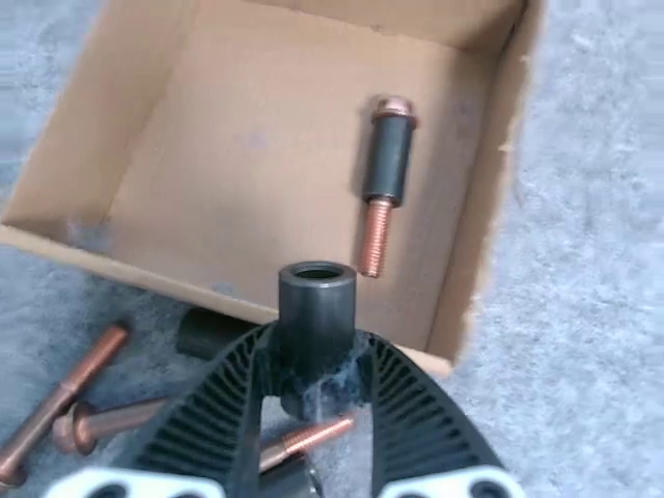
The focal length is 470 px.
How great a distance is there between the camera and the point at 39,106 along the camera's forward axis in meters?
0.22

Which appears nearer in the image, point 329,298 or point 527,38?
point 329,298

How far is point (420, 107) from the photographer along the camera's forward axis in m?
0.21

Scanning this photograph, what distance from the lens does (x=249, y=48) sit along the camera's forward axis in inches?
8.82

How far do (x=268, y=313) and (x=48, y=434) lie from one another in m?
0.12

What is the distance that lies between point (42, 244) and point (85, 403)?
2.78 inches

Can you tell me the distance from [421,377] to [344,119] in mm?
143

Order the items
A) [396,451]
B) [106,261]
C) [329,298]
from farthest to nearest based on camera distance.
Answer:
1. [106,261]
2. [329,298]
3. [396,451]

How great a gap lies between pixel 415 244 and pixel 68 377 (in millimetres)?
150

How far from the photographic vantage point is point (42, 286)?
202 mm

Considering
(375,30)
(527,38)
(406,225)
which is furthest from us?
(375,30)

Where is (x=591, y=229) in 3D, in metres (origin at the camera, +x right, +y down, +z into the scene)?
(0.105, -0.008, 0.199)

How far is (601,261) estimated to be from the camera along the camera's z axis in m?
0.20

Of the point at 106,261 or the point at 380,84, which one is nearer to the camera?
the point at 106,261

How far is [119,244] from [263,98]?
9.2 centimetres

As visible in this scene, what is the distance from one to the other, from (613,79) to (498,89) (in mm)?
62

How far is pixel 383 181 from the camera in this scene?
191 mm

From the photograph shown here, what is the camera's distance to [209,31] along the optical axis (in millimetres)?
227

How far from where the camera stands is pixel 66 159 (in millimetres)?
174

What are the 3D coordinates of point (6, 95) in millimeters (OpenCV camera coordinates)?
(-163, -74, 225)

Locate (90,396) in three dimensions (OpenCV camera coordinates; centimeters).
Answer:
(-10.2, 6.0, 19.1)

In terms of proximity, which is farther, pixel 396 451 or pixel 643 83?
pixel 643 83

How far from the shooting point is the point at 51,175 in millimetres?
169
